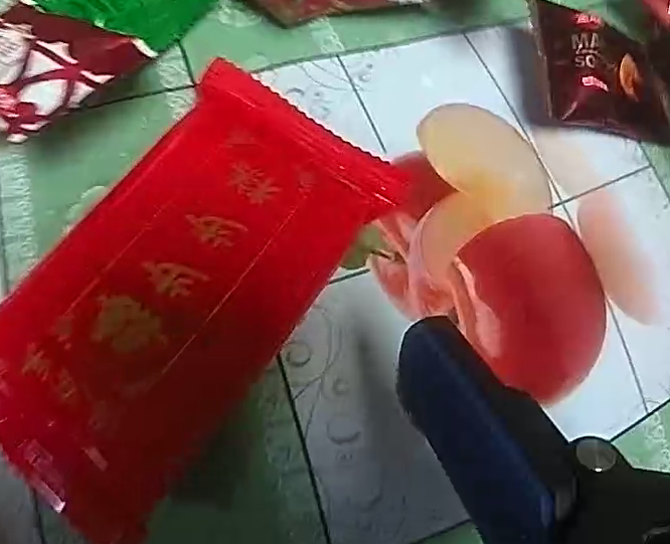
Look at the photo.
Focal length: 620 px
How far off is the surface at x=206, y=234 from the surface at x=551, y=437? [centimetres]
8.6 centimetres.

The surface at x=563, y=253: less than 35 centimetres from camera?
Yes.

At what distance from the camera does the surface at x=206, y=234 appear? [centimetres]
13.7 centimetres.

